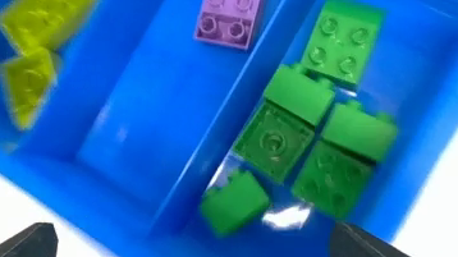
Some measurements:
Question: In the wrist camera's frame, what's the left/right, up/down and forward/back translation from the blue tray at pixel (142, 118) to the green brick at pixel (230, 206)?
1) left by 2.0 inches / up by 1.9 inches / back by 2.0 inches
2) right by 2.0 inches / down by 1.9 inches / back by 2.0 inches
3) left by 2.0 inches / down by 1.9 inches / back by 2.0 inches
4) right by 2.0 inches / up by 1.9 inches / back by 2.0 inches
Answer: 2)

Question: Is the green brick at pixel (230, 206) narrow enough for the fingers, given they open to 0.4 inches?
1) Yes
2) No
Answer: 2)

